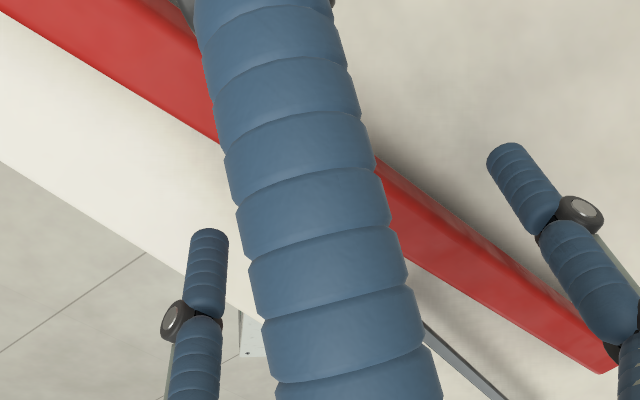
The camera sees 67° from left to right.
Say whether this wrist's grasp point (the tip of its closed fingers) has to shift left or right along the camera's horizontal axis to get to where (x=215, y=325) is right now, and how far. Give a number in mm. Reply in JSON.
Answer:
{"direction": "left", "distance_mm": 40}

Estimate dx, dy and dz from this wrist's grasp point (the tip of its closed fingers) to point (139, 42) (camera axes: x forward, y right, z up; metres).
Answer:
(-0.016, -0.063, 0.026)

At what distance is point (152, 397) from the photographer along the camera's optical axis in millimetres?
1910

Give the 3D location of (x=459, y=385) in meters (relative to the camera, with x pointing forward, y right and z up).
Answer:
(0.408, 0.118, -0.157)

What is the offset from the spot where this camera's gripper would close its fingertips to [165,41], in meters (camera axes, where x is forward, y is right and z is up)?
(-0.015, -0.055, 0.026)

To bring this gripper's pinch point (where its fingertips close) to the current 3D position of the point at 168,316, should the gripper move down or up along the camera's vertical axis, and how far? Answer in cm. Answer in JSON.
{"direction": "down", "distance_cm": 6.8}

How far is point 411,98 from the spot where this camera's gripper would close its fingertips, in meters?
0.059

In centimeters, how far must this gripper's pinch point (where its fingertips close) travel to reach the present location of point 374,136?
5.7

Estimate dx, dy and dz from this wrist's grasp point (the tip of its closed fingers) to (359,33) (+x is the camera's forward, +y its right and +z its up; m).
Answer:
(0.018, 0.012, 0.040)

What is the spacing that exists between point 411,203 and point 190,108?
10.9 cm

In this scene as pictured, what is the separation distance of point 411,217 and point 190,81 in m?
0.119

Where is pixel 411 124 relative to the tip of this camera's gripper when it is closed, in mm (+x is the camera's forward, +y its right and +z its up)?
(51, 39, 9)

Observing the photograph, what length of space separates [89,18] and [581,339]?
350mm

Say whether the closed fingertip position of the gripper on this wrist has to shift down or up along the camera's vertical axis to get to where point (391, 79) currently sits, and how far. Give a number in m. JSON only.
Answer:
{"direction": "up", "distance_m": 0.026}

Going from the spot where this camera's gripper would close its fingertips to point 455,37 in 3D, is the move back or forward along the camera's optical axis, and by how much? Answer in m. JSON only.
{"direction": "forward", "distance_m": 0.025}

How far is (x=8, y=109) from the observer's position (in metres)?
0.192

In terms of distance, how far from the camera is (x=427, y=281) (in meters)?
0.306

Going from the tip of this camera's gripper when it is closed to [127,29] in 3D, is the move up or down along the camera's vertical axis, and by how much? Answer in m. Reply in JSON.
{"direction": "up", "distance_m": 0.029}

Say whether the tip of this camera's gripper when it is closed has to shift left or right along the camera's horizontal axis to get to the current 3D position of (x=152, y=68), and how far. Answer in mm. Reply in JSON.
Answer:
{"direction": "left", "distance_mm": 61}

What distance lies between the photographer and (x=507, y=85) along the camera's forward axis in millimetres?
218
